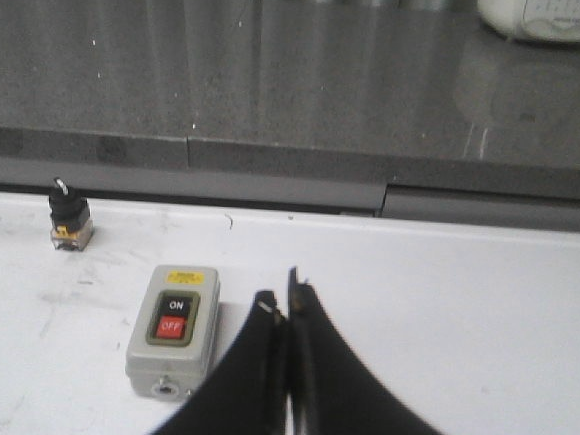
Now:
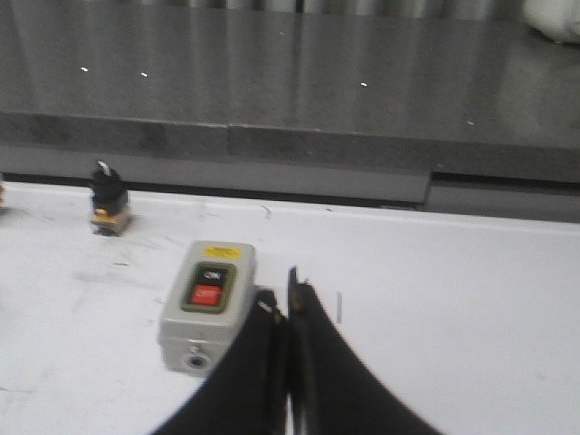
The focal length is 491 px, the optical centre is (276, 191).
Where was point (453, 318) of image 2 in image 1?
[404, 330]
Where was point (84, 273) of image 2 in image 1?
[47, 294]
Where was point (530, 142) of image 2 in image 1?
[478, 156]
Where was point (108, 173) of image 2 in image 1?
[66, 191]
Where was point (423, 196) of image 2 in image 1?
[380, 204]
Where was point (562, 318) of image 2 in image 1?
[501, 327]
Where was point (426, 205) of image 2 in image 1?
[383, 212]
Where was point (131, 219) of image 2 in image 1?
[94, 232]
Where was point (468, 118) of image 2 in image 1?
[422, 129]
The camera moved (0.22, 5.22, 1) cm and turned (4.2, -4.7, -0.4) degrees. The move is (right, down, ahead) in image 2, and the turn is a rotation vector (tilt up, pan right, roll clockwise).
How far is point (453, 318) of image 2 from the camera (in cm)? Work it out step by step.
Same point in image 1: (404, 330)
Lens distortion: small
Without the rotation = (404, 330) rotated by (-4.2, 4.7, 0.4) degrees = (451, 375)
Parallax in y = 375 - 318 = 57 px
Pixels from centre = 375 - 191 = 184 px
Depth = (focal length * move down - pixels from centre * move ahead) / parallax = (491 * 5.22 - 184 * 1) / 57 = (2563.02 - 184) / 57 = 2379.02 / 57 = 41.7 cm
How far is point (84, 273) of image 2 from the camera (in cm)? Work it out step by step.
Same point in image 1: (47, 294)
Lens distortion: small
Without the rotation = (47, 294) rotated by (-4.2, 4.7, 0.4) degrees = (90, 327)
Parallax in y = 327 - 273 = 54 px
Pixels from centre = 327 - 191 = 136 px
Depth = (focal length * move down - pixels from centre * move ahead) / parallax = (491 * 5.22 - 136 * 1) / 54 = (2563.02 - 136) / 54 = 2427.02 / 54 = 44.9 cm
